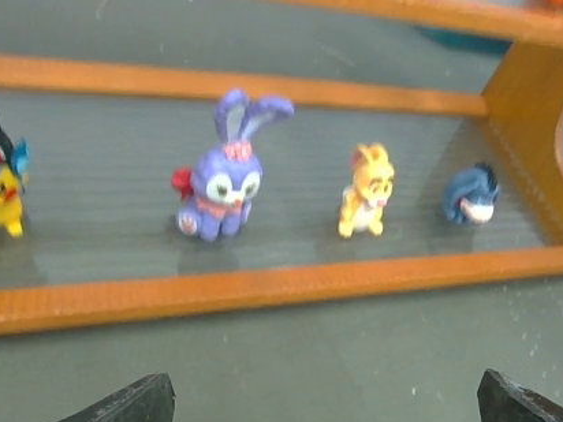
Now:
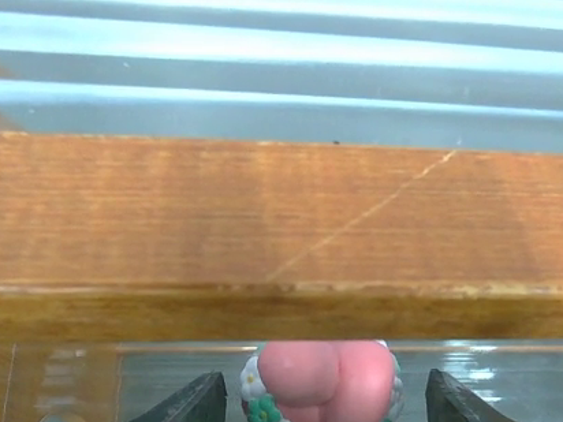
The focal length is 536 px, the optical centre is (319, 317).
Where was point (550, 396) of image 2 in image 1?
[297, 153]
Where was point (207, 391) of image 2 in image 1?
on the gripper
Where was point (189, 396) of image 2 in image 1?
on the gripper
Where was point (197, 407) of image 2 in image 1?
on the gripper
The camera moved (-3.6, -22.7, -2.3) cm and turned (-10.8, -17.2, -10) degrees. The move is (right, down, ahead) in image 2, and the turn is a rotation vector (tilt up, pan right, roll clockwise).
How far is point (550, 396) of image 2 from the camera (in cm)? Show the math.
Same point in image 1: (297, 153)
Lens distortion: small
With the camera's turn undone = (297, 153) rotated by (10.8, 17.2, 10) degrees = (509, 37)
Disparity in y = 37 - 396 = -359 px
Pixels from centre = 37 - 317 = -280 px
Depth = (focal length × move down - pixels from centre × move ahead) / disparity = (536 × (-22.7) - (-280) × (-2.3)) / (-359) = (-12167.2 - 644) / (-359) = -12811.2 / (-359) = 35.7 cm
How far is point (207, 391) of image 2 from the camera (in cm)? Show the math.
Same point in image 1: it moves with the camera, so can't triangulate
Depth by eye ≈ 13.3 cm
